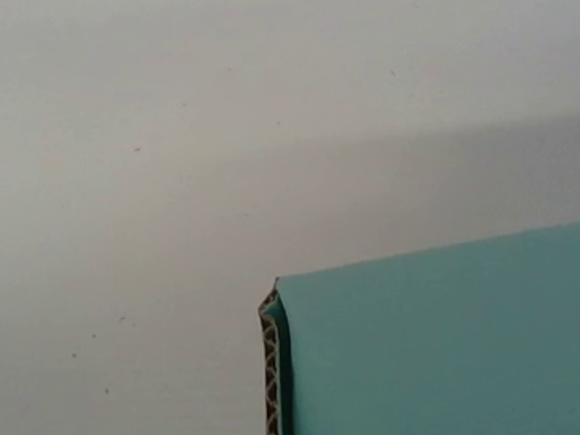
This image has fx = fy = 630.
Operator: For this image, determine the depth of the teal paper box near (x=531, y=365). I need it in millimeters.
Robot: 66 mm
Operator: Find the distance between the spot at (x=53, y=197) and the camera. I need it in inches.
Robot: 9.0 in
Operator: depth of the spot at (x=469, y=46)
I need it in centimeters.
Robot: 23.2 cm
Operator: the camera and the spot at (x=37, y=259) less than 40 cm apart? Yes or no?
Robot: yes
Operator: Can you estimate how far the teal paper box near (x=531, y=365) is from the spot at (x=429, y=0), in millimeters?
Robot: 206 mm
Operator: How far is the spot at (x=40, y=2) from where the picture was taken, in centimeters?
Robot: 28.0 cm
